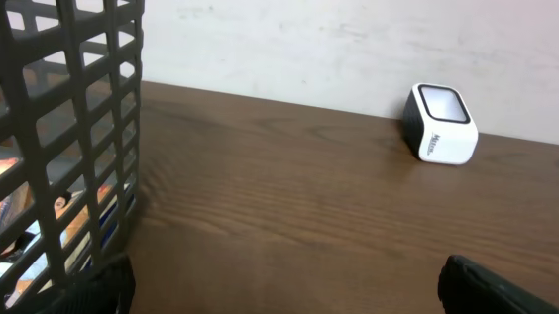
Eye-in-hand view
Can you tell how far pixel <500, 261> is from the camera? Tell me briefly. From where the picture was taken, pixel <500, 261> is about 33.6 centimeters away.
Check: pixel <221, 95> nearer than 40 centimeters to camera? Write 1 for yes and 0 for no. 0
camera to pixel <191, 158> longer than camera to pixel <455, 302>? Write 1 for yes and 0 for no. 1
